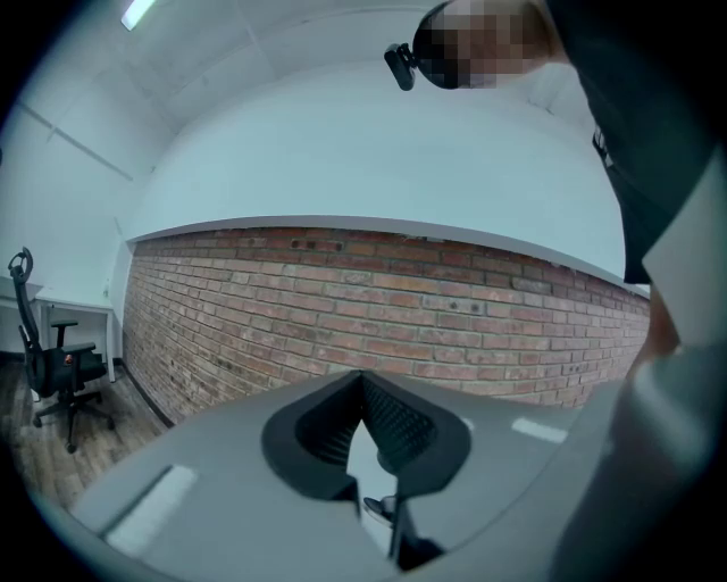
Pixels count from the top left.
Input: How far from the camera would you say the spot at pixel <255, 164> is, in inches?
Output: ~24.0 inches
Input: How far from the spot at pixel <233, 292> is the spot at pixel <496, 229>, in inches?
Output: ~41.4 inches
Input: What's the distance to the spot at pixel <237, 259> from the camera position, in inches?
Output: ~27.6 inches
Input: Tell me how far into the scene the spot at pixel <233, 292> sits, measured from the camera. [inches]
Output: ~26.6 inches
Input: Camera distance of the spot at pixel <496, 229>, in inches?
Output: ~17.2 inches
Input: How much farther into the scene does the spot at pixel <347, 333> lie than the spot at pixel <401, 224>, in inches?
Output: ~3.1 inches
